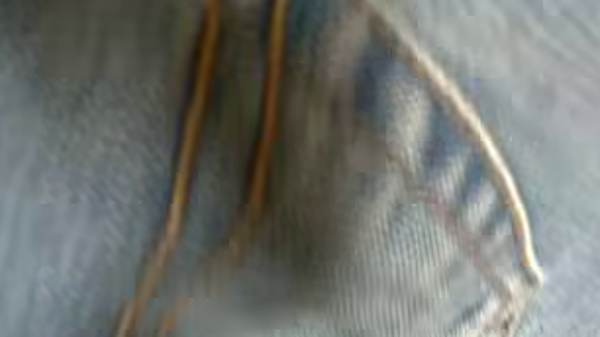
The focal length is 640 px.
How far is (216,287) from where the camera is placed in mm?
101

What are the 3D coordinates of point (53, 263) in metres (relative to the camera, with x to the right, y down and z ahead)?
(-0.037, 0.014, 0.094)

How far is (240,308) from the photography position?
0.335 ft

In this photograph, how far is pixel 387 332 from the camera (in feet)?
0.357

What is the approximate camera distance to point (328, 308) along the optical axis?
0.105 metres

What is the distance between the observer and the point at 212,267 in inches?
3.97

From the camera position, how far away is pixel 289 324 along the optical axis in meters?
0.104

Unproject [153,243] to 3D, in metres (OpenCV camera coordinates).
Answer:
(-0.023, 0.012, 0.098)

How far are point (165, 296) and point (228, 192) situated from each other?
1.9cm

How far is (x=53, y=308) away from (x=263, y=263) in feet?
0.107

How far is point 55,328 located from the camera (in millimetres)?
95

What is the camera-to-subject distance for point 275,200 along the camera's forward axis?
10.3cm

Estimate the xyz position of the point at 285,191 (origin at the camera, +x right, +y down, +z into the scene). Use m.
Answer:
(-0.002, 0.004, 0.103)

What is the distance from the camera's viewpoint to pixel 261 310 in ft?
0.338
